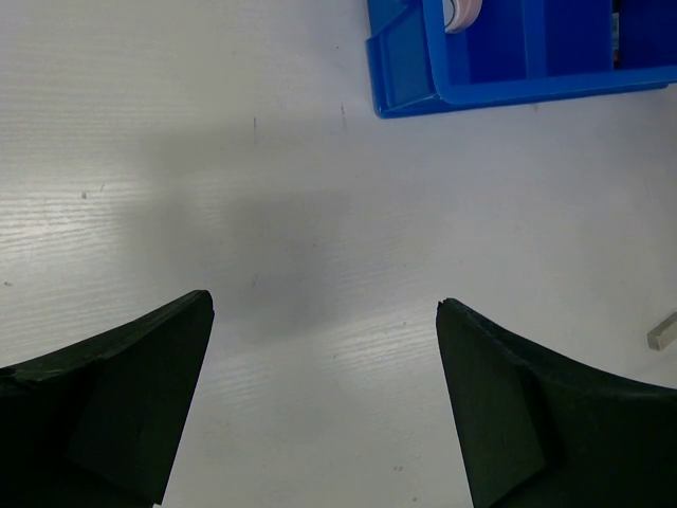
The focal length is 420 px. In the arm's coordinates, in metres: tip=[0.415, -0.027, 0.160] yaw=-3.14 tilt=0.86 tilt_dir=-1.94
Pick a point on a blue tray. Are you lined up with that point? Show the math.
Blue tray: at (553, 37)
Spot straight below the gripper: (248, 261)
Error right in the image ≈ 0.237 m
Error up in the image ≈ 0.174 m
Image right, in the arm's axes = (cos(yaw), sin(yaw)) = (cos(-3.14), sin(-3.14)) = (-1.000, -0.002)
Image up, in the arm's axes = (-sin(yaw), cos(yaw)) = (0.002, -1.000)
Move = error right * image right + error up * image up = 0.237 * (-1.000, -0.002) + 0.174 * (0.002, -1.000) = (-0.237, -0.174) m
Target = tip + move = (0.415, -0.027) + (-0.237, -0.174) = (0.178, -0.201) m
Length of the move = sqrt((-0.237)^2 + (-0.174)^2) = 0.294 m
Lined up (within 0.02 m)? 0.294 >= 0.02, so no
